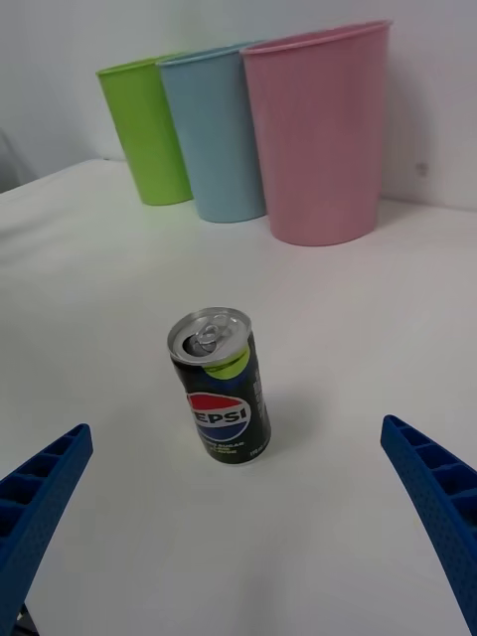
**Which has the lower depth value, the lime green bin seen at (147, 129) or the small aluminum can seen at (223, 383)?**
small aluminum can

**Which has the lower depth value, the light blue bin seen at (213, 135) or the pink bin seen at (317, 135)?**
pink bin

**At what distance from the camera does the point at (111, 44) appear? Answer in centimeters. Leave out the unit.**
83.0

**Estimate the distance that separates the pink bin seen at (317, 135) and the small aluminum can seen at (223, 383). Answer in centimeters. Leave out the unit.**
32.2

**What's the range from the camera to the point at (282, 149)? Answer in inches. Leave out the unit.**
17.5

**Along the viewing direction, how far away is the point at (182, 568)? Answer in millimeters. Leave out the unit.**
228

